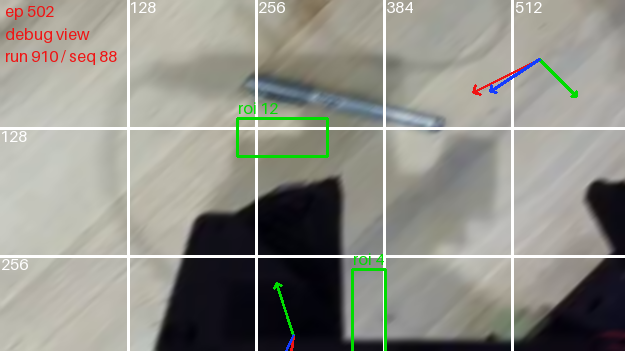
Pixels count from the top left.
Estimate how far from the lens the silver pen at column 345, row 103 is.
377 millimetres.
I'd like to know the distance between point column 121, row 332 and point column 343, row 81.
238 millimetres.
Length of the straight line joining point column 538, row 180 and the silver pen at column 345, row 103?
159 millimetres.
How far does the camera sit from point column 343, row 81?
381 millimetres.
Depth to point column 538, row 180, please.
398 millimetres.
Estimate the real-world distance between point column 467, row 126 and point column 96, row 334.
305 millimetres.
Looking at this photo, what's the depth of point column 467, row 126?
390 millimetres.
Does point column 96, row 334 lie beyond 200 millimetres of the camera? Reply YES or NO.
YES.
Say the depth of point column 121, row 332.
395 millimetres.
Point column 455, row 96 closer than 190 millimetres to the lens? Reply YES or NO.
NO.
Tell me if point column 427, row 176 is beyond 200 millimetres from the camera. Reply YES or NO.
YES.
